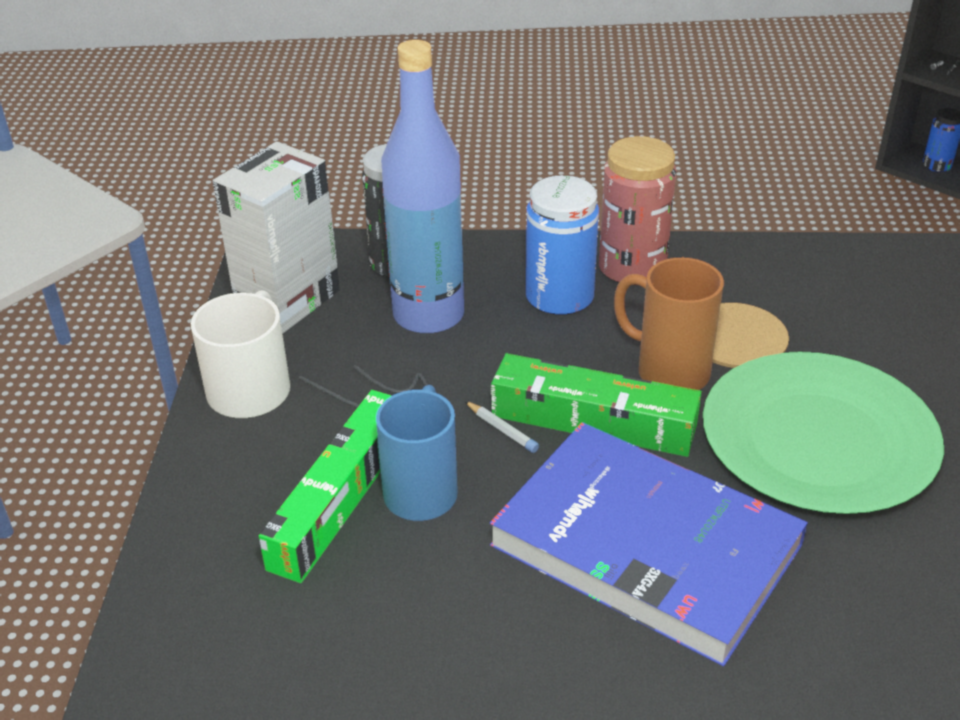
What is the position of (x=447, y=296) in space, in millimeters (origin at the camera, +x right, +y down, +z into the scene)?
(-33, -65, 1235)

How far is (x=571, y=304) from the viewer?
1263 millimetres

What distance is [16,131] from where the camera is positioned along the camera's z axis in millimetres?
3215

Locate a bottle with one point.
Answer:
[422, 204]

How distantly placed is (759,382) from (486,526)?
0.317 m

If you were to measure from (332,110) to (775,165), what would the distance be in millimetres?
1186

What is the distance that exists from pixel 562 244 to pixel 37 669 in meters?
1.196

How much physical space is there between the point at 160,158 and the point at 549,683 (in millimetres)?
2462

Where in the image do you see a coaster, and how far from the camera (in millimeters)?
[747, 335], 1239 millimeters

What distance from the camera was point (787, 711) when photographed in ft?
2.959

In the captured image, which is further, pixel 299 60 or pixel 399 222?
pixel 299 60

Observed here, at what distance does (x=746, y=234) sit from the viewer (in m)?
1.387

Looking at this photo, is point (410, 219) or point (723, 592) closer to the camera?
point (723, 592)

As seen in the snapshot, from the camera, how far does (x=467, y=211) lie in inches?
113.47

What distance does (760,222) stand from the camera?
9.275ft

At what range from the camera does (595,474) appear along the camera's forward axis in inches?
41.55

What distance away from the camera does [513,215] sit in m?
2.866

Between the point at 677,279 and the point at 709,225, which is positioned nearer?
the point at 677,279

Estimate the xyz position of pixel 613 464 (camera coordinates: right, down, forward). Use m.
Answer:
(0.118, 0.092, 1.064)
